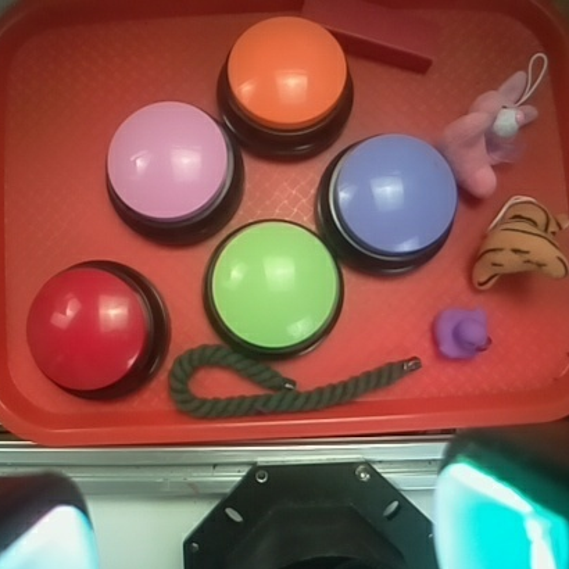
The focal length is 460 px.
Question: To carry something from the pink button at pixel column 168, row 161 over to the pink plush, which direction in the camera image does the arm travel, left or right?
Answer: right

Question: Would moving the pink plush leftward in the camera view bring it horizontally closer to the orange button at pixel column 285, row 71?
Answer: yes

